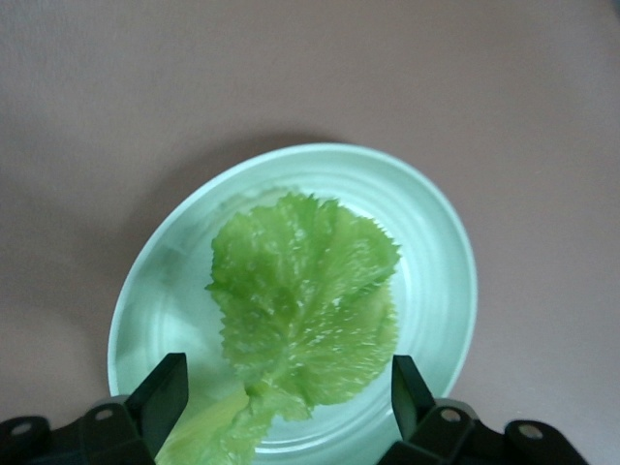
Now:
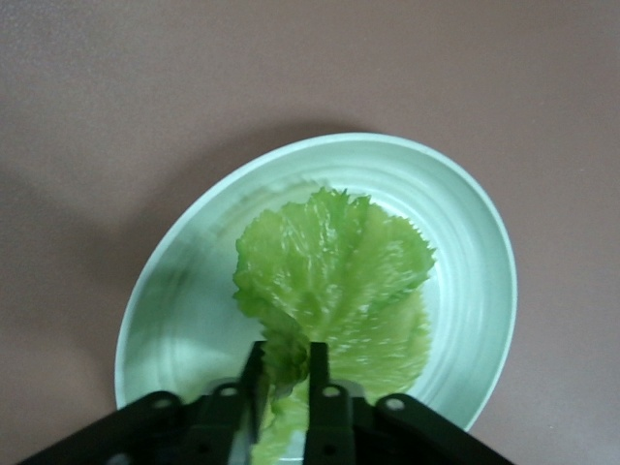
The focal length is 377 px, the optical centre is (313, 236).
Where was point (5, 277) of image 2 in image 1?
[7, 276]
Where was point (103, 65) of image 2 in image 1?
[93, 86]
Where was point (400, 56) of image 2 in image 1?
[365, 72]
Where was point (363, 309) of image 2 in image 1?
[335, 302]
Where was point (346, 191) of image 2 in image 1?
[313, 195]
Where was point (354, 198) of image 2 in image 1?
[323, 201]
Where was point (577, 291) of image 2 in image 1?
[539, 284]
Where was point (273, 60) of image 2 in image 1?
[247, 78]
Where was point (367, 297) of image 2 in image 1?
[338, 291]
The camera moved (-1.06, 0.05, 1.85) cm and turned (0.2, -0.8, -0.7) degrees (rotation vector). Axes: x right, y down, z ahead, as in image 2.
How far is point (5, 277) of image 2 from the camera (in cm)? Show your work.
In image 1: (7, 276)
Lens distortion: small
Without the rotation = (7, 276) rotated by (-0.2, 0.8, 0.7) degrees = (15, 273)
Disparity in x = 15 - 5 = 10 px
Pixels from centre = 15 - 313 = -298 px
Depth = (focal length * move right - pixels from centre * move ahead) / disparity = (377 * (-1.06) - (-298) * 1.85) / 10 = (-399.62 - (-551.3)) / 10 = 151.68 / 10 = 15.2 cm
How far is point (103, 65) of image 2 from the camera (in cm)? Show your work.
In image 1: (93, 86)
Lens distortion: small
Without the rotation = (93, 86) rotated by (-0.2, 0.8, 0.7) degrees = (102, 86)
Disparity in y = 86 - 65 = 21 px
Pixels from centre = 86 - 236 = -150 px
Depth = (focal length * move down - pixels from centre * move ahead) / disparity = (377 * 0.05 - (-150) * 1.85) / 21 = (18.85 - (-277.5)) / 21 = 296.35 / 21 = 14.1 cm
